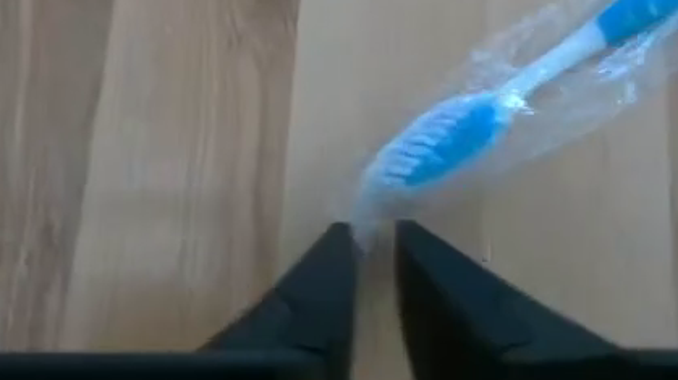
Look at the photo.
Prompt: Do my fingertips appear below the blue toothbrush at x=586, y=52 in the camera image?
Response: yes

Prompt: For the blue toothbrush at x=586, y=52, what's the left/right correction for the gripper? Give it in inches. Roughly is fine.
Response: right: 2 inches

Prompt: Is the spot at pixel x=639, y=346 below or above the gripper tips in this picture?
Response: below

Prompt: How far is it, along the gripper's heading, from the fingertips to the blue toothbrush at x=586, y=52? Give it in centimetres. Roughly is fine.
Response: 3 centimetres

